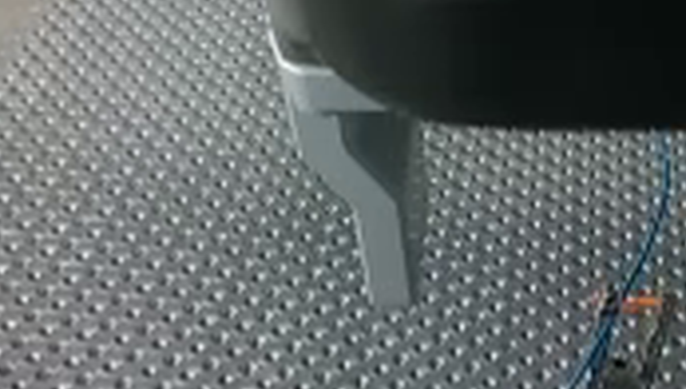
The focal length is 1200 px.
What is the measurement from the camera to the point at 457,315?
0.699 meters

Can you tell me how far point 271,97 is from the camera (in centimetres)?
86.1

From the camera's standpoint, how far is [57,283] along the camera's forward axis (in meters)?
0.713

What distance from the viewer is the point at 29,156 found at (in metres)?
0.801

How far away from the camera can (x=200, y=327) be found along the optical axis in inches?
27.18

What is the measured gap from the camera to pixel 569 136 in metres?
0.839

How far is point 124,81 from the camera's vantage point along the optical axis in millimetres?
867

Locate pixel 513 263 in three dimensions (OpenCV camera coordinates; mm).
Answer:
(104, 43, 735)

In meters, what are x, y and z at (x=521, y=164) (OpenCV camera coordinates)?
(0.120, -0.021, 0.812)

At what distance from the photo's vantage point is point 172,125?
0.832 meters

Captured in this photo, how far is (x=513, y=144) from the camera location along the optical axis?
830 millimetres

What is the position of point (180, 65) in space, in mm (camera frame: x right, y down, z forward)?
(-113, -91, 887)
